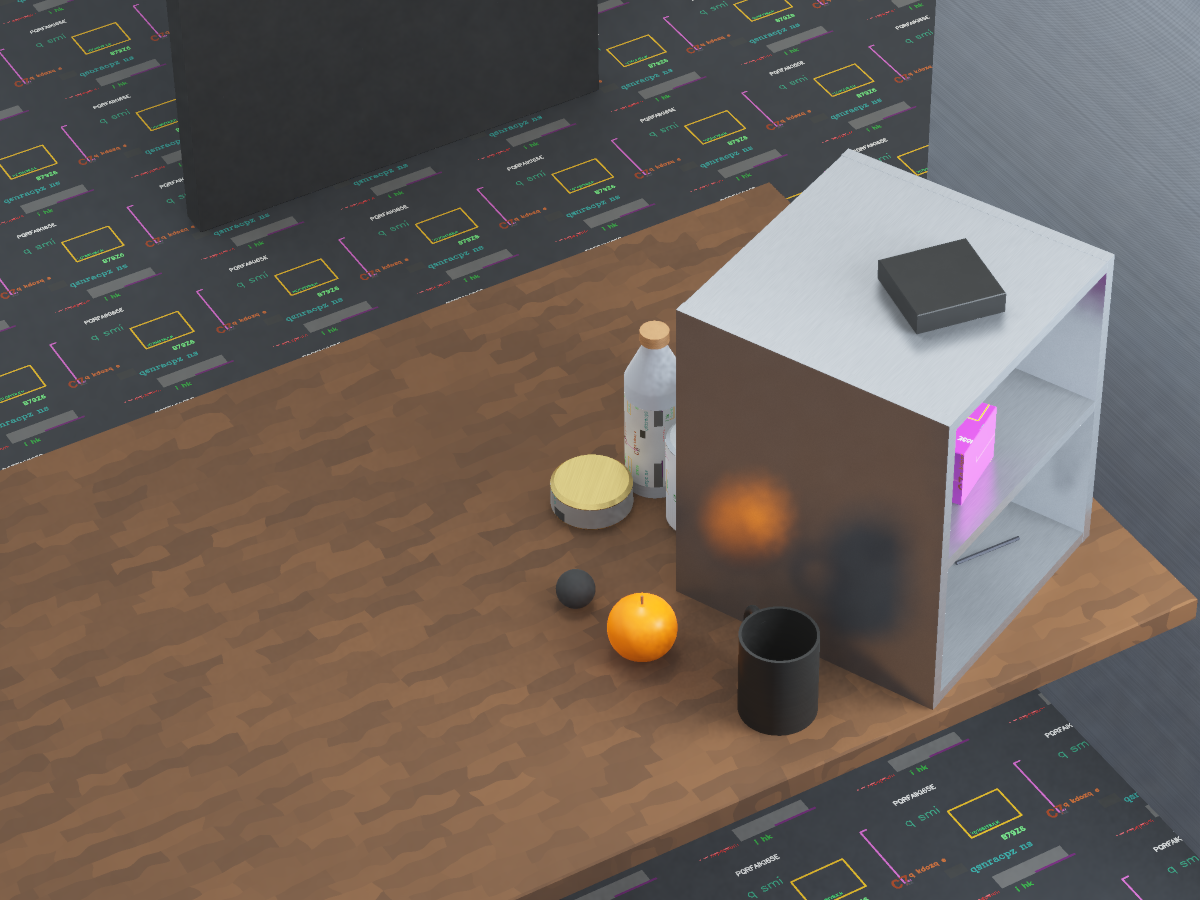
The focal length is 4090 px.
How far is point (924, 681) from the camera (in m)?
3.97
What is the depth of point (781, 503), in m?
3.94
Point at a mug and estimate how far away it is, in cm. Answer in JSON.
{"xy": [778, 670], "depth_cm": 390.2}
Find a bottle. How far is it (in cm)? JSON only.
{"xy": [649, 409], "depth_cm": 414.2}
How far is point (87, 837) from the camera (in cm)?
386.9
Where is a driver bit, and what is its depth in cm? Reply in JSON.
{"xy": [987, 550], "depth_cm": 413.1}
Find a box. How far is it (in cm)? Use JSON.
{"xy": [941, 286], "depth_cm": 386.1}
